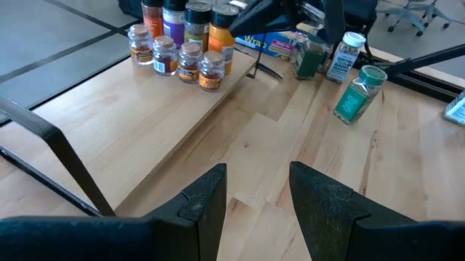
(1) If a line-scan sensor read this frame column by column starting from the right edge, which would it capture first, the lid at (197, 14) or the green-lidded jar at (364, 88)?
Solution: the green-lidded jar
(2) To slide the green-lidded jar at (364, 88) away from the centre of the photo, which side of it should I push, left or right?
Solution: left
